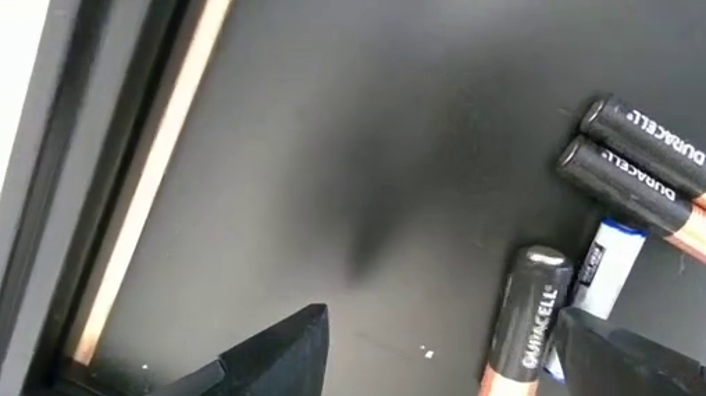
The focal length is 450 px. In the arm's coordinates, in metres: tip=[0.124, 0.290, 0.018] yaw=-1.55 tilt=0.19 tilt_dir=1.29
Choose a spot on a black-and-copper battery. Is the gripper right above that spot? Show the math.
Black-and-copper battery: pixel (541, 275)
Spot straight below the gripper: (450, 308)
Error right in the picture ~ 0.022 m
Error up in the picture ~ 0.013 m
Picture right, in the arm's axes = (cos(yaw), sin(yaw)) = (cos(-1.55), sin(-1.55)) = (0.021, -1.000)
Picture up, in the arm's axes = (-sin(yaw), cos(yaw)) = (1.000, 0.021)
Move = error right * picture right + error up * picture up = 0.022 * (0.021, -1.000) + 0.013 * (1.000, 0.021) = (0.013, -0.022) m
Target = tip + move = (0.124, 0.290) + (0.013, -0.022) = (0.137, 0.268) m
Length of the move = sqrt(0.013**2 + (-0.022)**2) = 0.026 m
Lined up (within 0.02 m)? 0.026 >= 0.02, so no
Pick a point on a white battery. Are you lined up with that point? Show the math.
White battery: pixel (617, 241)
Spot straight below the gripper: (450, 308)
Error right in the picture ~ 0.038 m
Error up in the picture ~ 0.022 m
Picture right, in the arm's axes = (cos(yaw), sin(yaw)) = (cos(-1.55), sin(-1.55)) = (0.021, -1.000)
Picture up, in the arm's axes = (-sin(yaw), cos(yaw)) = (1.000, 0.021)
Move = error right * picture right + error up * picture up = 0.038 * (0.021, -1.000) + 0.022 * (1.000, 0.021) = (0.023, -0.038) m
Target = tip + move = (0.124, 0.290) + (0.023, -0.038) = (0.147, 0.252) m
Length of the move = sqrt(0.023**2 + (-0.038)**2) = 0.044 m
Lined up (within 0.02 m)? 0.044 >= 0.02, so no
